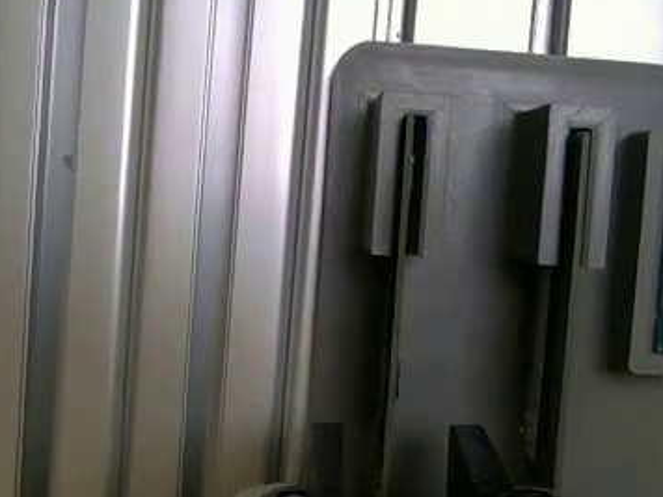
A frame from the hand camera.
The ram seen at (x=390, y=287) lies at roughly 18cm from the camera.
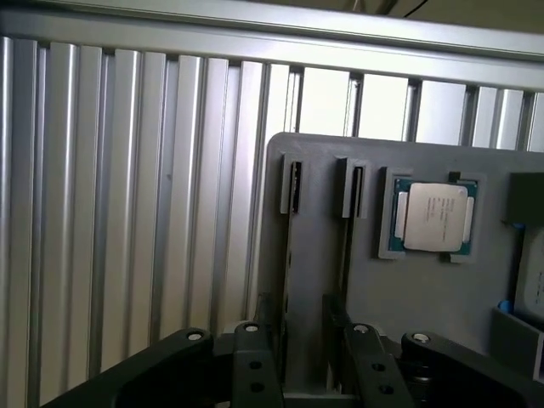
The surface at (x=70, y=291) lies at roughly 22cm from the camera.
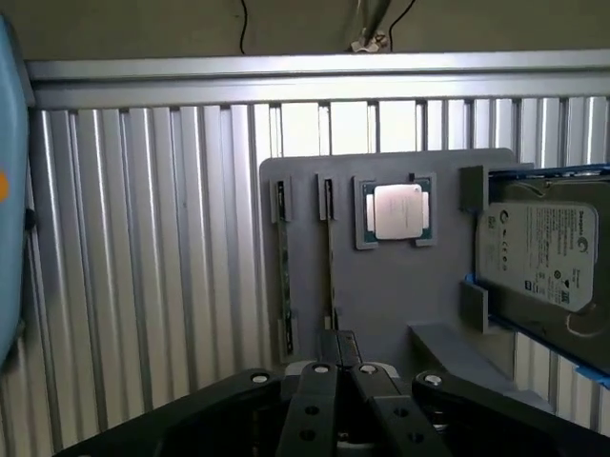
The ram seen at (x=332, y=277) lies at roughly 30cm from the camera.
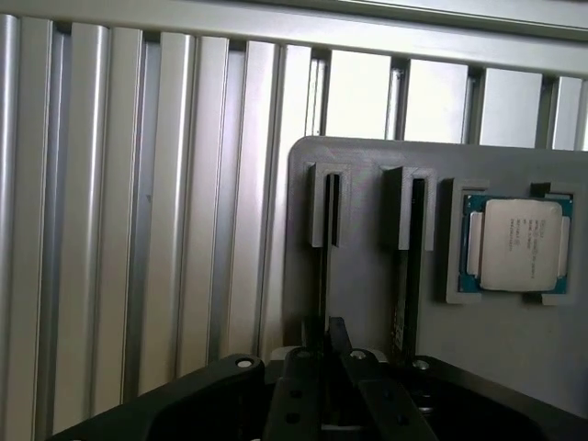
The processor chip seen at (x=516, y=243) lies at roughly 16cm from the camera.
